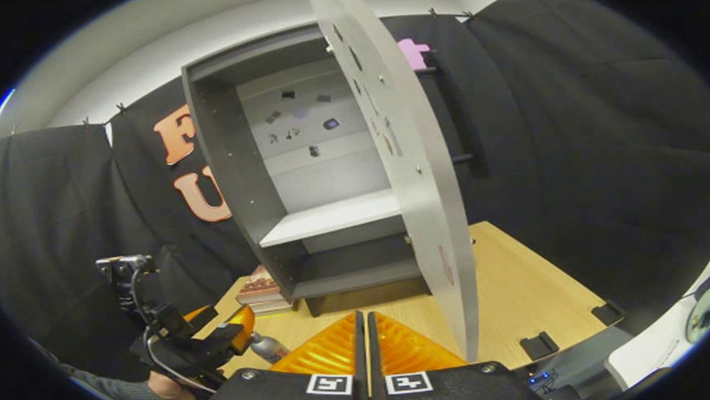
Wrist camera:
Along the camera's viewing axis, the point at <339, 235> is 41.0 inches out.
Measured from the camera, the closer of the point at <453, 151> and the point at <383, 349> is the point at <383, 349>.
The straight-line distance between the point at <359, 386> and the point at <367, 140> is 37.9 inches.
